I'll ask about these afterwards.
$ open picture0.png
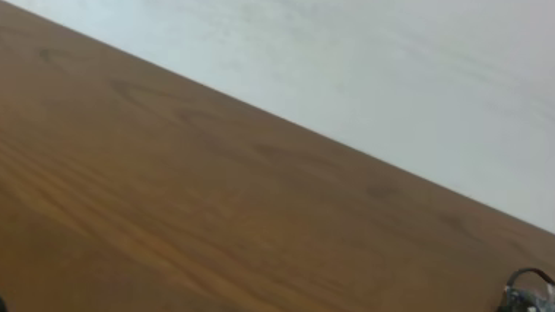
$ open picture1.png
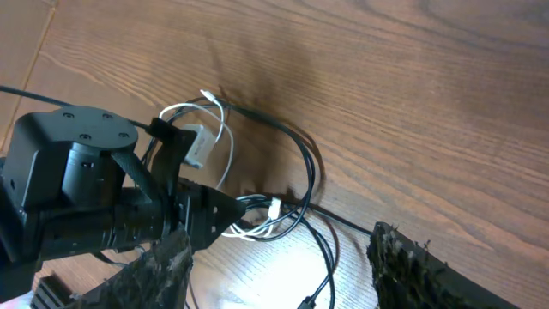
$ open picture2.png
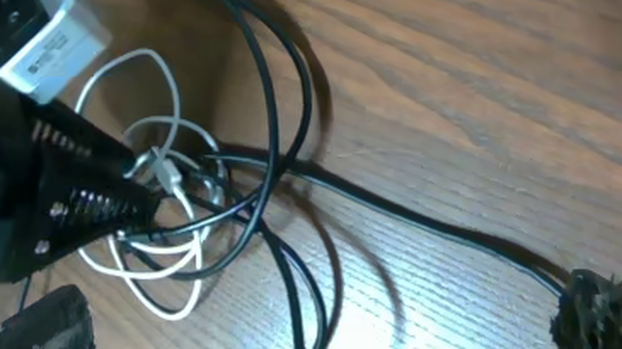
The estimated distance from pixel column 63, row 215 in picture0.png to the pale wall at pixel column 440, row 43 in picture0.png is 44.5 cm.
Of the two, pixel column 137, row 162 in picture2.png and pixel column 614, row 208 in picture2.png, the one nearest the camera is pixel column 614, row 208 in picture2.png.
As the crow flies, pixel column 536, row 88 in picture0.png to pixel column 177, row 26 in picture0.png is 44.7 cm.
